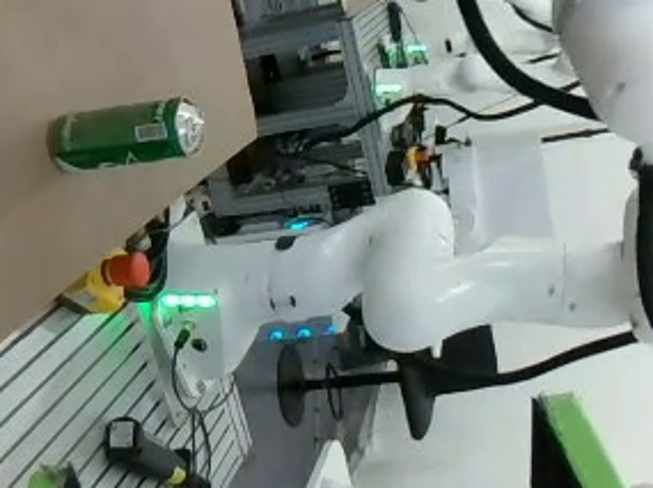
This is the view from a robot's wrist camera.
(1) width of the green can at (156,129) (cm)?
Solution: 4.9 cm.
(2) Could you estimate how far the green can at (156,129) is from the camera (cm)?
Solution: 67.8 cm.
